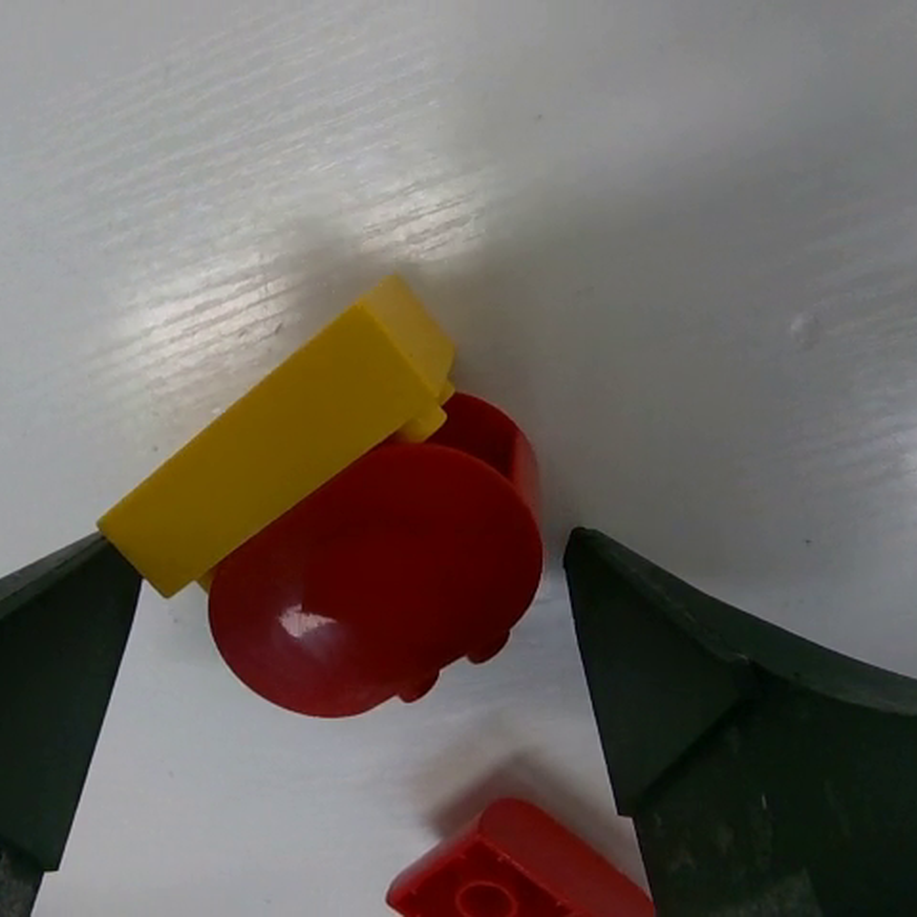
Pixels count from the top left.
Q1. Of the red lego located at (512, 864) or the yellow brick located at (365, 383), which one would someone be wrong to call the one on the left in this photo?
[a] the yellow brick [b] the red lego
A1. b

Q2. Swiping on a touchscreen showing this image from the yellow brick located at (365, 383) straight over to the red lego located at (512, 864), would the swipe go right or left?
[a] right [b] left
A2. a

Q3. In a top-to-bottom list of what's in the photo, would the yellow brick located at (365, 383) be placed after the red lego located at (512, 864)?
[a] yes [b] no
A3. b

